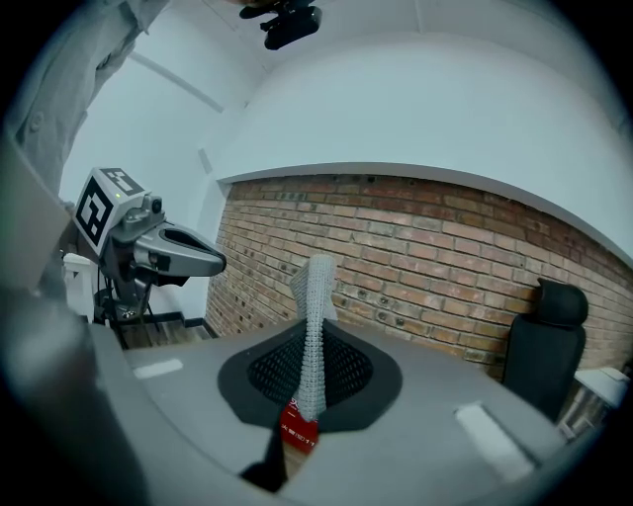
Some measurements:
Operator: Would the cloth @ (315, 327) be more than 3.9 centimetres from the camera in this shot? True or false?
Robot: True.
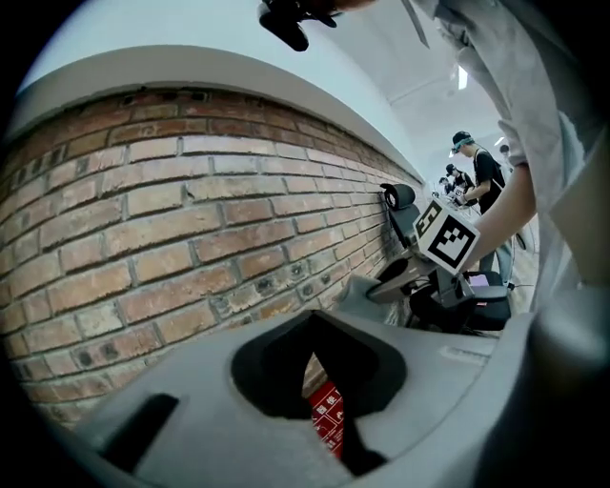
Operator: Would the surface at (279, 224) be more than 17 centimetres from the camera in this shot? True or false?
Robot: True.
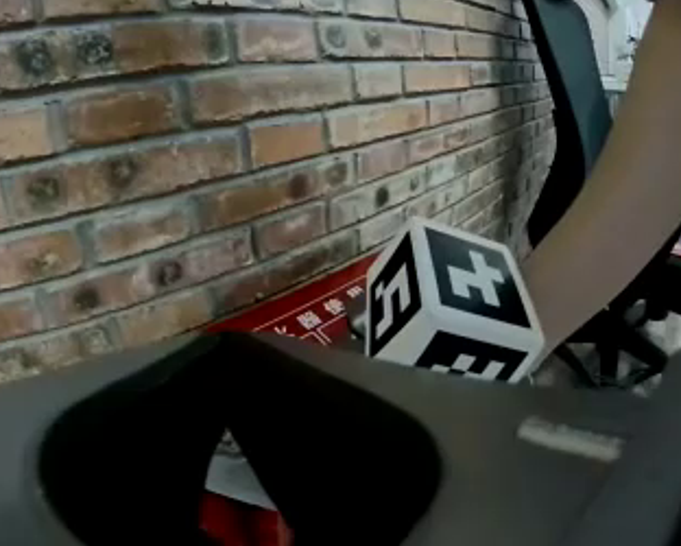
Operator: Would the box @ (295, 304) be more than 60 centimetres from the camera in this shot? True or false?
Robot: False.
